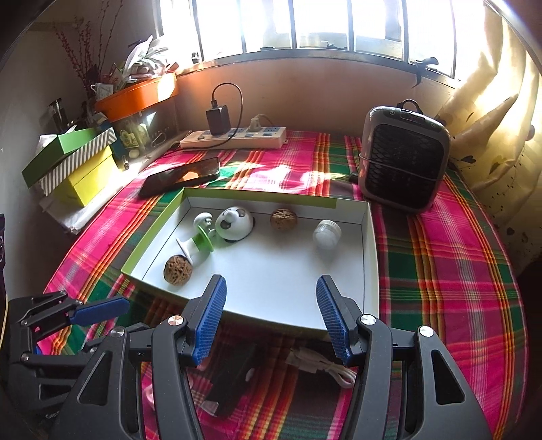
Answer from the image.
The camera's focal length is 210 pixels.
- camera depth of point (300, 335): 14.7 cm
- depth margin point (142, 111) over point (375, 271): 26.8 cm
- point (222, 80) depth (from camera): 47.3 cm
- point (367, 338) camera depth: 6.7 cm
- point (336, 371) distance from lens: 12.5 cm
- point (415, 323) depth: 14.5 cm
